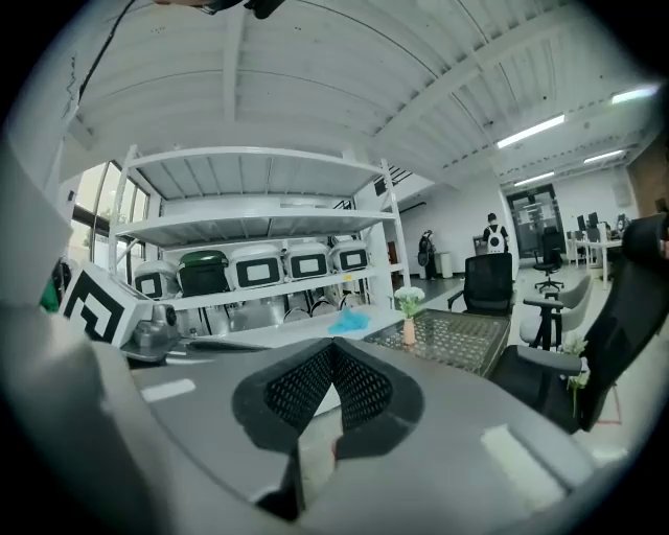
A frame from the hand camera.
distance from camera to pixel (418,231) in feet? A rough figure will do.
15 feet

pixel (350,144) further from lens than pixel (297,353)
Return a boolean.
True

If you measured from the camera, would pixel (466,155) or pixel (260,171) be closer?
Pixel (260,171)

What's the spatial distance between pixel (385,299) and pixel (466,155) in feet? A rough figure will do.
11 feet

what depth is pixel (256,258) at
Use feet. A rough figure will do.
3 feet

how far away is pixel (385,299) from the camera in this shot
Use feet. A rough figure will do.
5 feet

